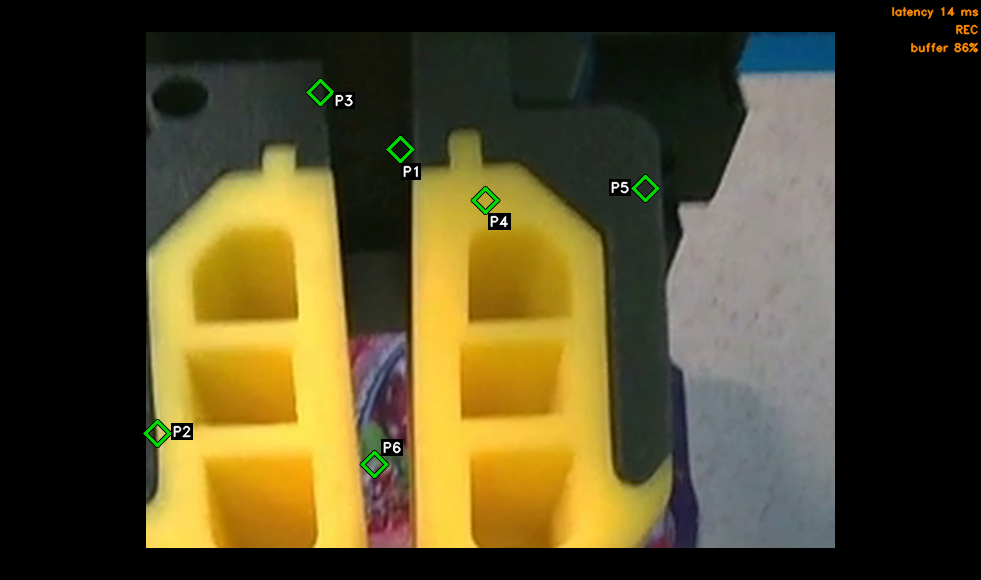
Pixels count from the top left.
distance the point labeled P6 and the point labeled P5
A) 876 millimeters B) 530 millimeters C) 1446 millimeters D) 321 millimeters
D
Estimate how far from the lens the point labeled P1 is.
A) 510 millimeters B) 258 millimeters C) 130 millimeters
C
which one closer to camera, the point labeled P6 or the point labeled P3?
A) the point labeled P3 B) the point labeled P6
A
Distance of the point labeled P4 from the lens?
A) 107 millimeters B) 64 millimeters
A
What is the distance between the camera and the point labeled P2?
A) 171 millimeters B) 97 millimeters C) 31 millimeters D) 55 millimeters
B
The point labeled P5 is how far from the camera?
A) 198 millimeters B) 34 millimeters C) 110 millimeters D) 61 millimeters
C
